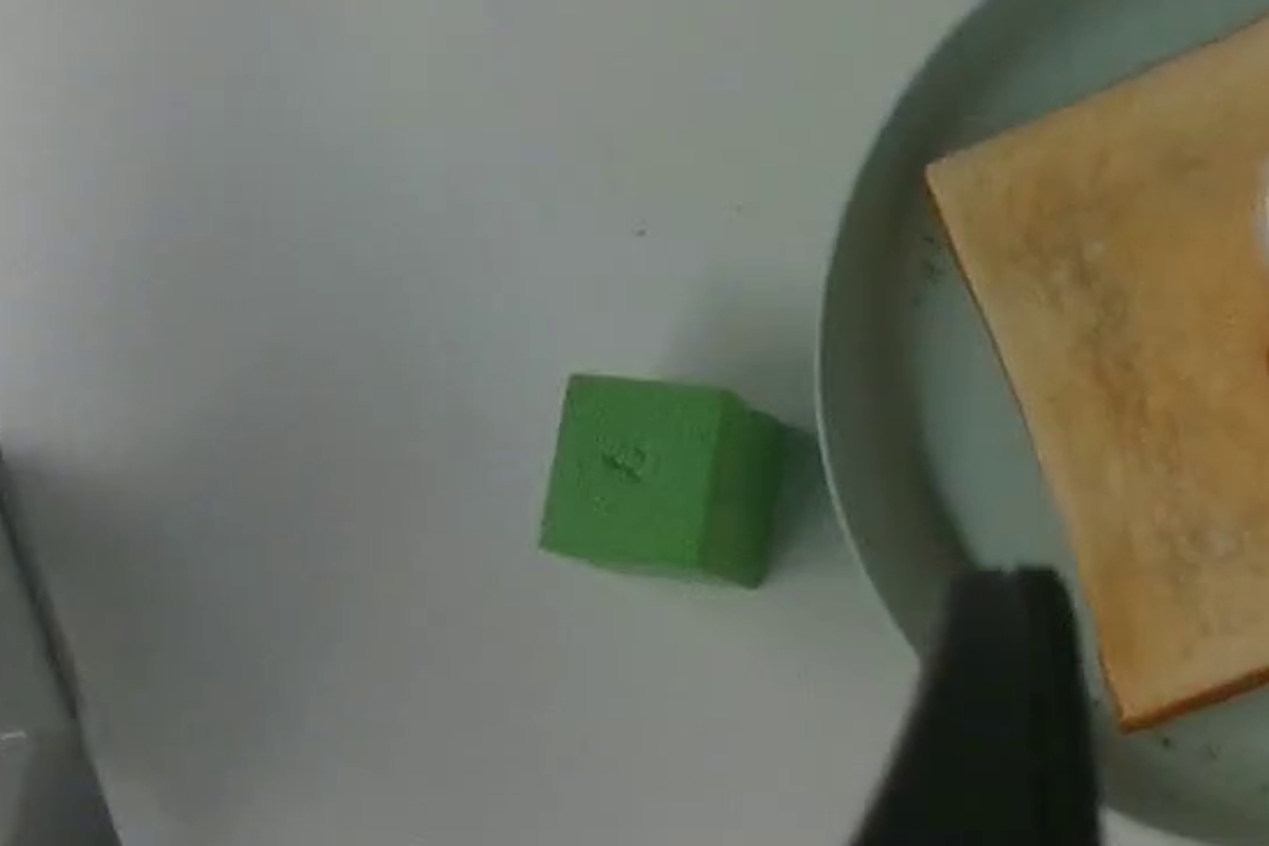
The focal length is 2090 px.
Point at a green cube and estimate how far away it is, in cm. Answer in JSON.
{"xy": [664, 475], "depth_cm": 40.0}
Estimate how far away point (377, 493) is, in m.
0.46
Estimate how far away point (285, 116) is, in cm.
49.7
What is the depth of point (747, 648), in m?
0.42
